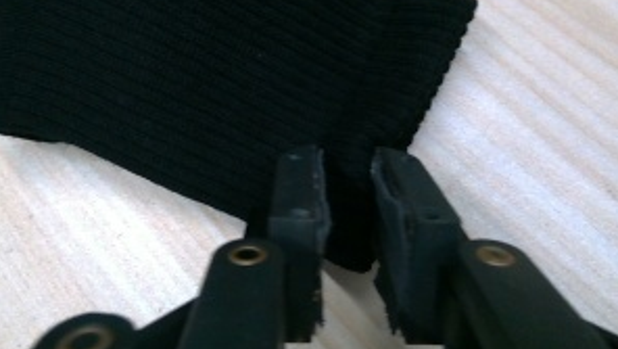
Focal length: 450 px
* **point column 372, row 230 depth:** 9.4 cm
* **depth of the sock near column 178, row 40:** 9.8 cm
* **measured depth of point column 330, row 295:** 10.6 cm
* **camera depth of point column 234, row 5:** 9.9 cm
